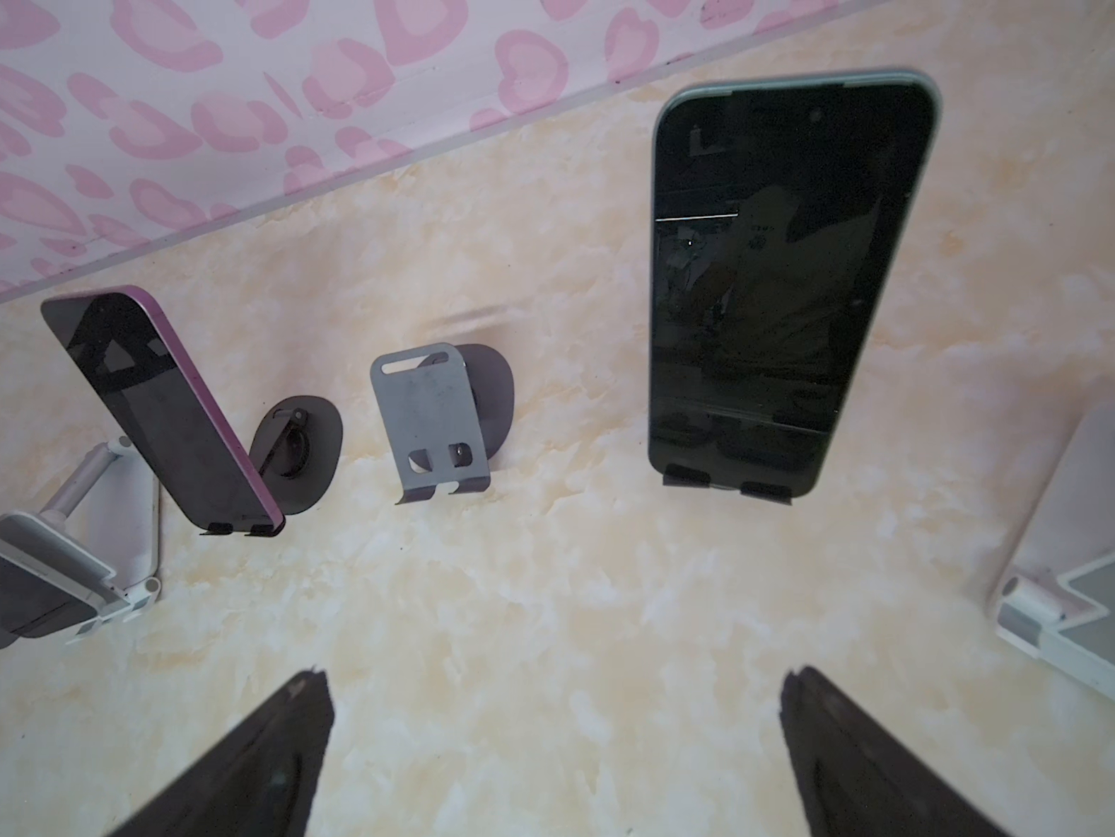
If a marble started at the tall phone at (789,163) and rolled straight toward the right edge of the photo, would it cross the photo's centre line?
no

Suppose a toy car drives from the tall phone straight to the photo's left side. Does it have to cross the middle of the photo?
yes

